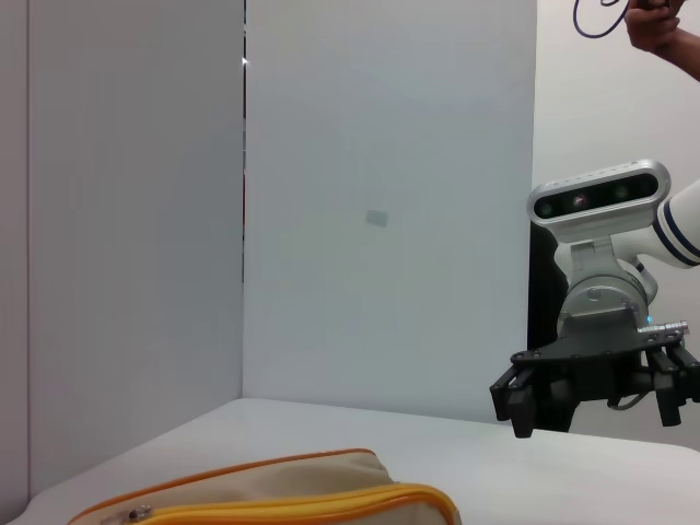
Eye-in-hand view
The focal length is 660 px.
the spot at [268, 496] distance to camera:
12.7 inches.
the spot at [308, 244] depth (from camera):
38.2 inches.
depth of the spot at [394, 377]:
36.5 inches.
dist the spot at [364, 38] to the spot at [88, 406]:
23.8 inches.
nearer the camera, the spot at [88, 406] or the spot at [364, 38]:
The spot at [88, 406].
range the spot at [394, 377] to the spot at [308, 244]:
8.9 inches.
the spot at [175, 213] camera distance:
32.5 inches.
